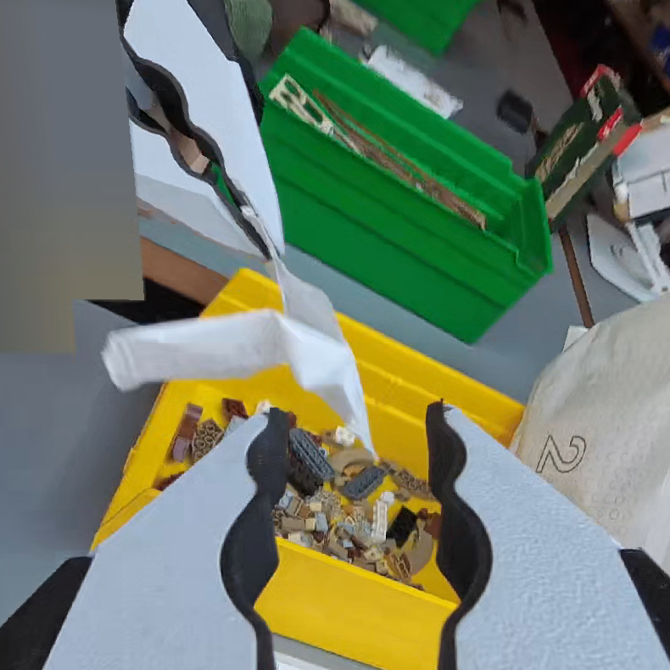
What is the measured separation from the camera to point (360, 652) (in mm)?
390

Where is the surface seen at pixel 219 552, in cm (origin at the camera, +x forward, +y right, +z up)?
(9.1, -1.6, -3.1)

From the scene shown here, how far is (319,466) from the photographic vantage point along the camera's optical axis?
50.0 cm

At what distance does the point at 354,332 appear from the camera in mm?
501

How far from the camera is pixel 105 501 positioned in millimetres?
419

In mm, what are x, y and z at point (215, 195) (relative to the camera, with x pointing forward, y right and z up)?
(239, -38, 42)

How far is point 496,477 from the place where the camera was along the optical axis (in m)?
0.106

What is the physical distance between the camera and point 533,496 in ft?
0.330

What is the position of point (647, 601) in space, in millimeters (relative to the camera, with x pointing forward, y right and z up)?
(79, 39, -34)

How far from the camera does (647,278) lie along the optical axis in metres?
1.034

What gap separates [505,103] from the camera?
1.338 meters

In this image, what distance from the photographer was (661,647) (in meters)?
0.072
